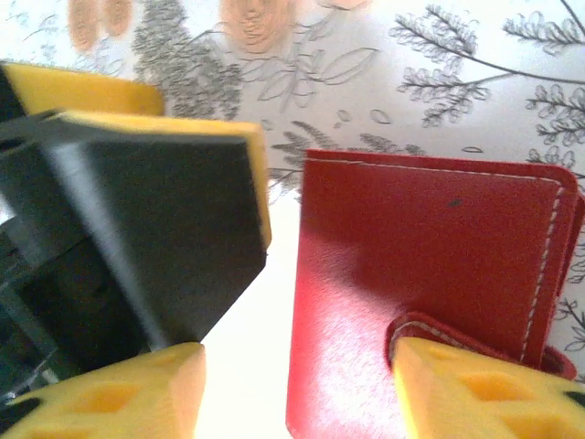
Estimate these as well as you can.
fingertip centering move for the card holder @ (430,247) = Right: 3.2 cm / up: 2.9 cm
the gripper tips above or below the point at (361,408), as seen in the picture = Above
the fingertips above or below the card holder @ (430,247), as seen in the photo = Below
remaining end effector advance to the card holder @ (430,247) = 0.6 cm
